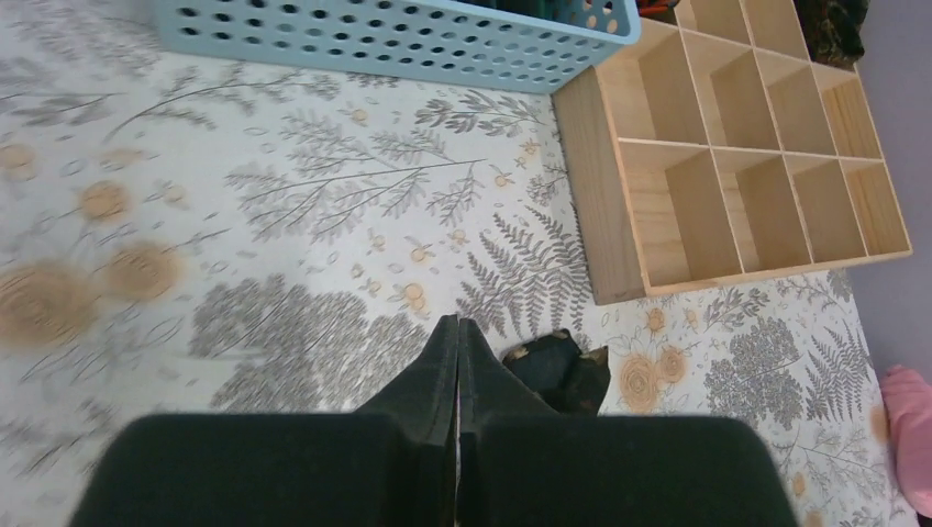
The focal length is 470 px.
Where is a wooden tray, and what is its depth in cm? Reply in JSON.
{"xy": [790, 183], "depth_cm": 43.3}
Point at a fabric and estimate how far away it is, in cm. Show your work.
Pixel: (903, 389)
Endpoints: (906, 368), (906, 496)
Span in pixels = 496 - 368 = 128 px
True span ≈ 13.8 cm
Distance = focal length * true span / span in pixels = 470 * 13.8 / 128 = 50.7 cm
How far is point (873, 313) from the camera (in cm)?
57.6
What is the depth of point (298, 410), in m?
0.249
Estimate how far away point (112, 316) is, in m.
0.219
